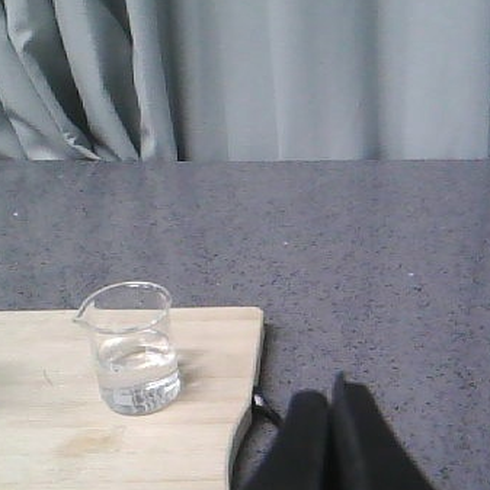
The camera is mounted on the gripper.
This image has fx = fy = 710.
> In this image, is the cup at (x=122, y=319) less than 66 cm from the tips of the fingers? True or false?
true
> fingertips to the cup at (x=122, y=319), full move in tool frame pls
12.0 cm left / 11.2 cm down / 27.2 cm forward
